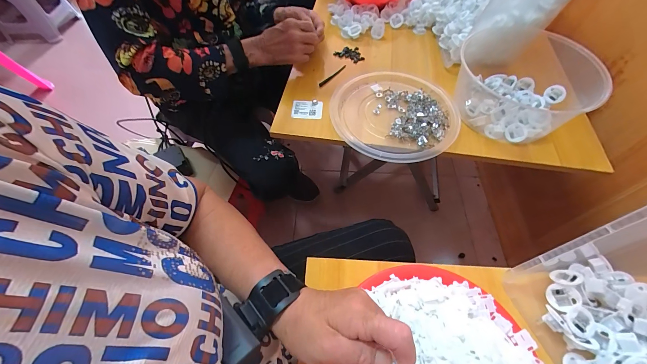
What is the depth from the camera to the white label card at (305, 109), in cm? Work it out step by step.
Opposite edges: (291, 108), (322, 110)
Real span across the line of sight ≈ 6.0 cm
Span in the image = √((322 − 291)² + (110 − 108)²) = 31 px
Focal length ≈ 270 px
Distance = focal length × real span ÷ span in the image = 270 × 6.0 ÷ 31 = 52.3 cm
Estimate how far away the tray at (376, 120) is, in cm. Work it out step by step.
Opposite edges: (330, 117), (460, 117)
Real span across the line of sight ≈ 24.6 cm
Span in the image = 460 − 330 = 130 px
Distance = focal length × real span ÷ span in the image = 270 × 24.6 ÷ 130 = 51.1 cm
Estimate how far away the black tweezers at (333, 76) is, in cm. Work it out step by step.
Opposite edges: (318, 86), (346, 65)
Real span across the line of sight ≈ 7.5 cm
Span in the image = √((346 − 318)² + (86 − 65)²) = 35 px
Distance = focal length × real span ÷ span in the image = 270 × 7.5 ÷ 35 = 57.9 cm
